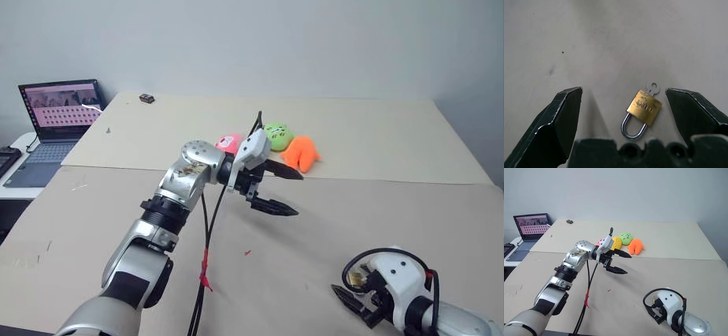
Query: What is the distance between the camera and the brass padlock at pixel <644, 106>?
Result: 115 mm
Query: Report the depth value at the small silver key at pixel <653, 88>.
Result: 123 mm
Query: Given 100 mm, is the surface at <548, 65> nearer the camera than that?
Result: No
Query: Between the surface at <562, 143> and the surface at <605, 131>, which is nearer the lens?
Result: The surface at <562, 143>
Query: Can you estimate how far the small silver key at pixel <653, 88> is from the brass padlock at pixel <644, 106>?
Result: 20 mm
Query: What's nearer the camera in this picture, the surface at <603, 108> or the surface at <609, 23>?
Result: The surface at <603, 108>
